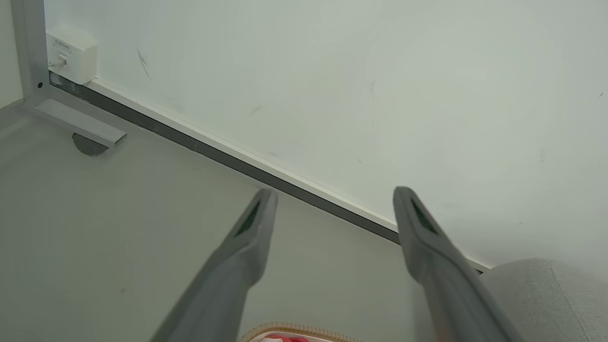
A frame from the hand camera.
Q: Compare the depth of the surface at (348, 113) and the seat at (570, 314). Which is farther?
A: surface at (348, 113)
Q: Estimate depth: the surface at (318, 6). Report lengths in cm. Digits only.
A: 53.1
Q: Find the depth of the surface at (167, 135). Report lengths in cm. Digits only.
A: 75.9
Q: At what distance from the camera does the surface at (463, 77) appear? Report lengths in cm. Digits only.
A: 55.0
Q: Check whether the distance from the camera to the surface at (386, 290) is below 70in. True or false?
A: True
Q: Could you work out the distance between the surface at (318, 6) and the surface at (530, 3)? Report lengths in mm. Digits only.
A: 374
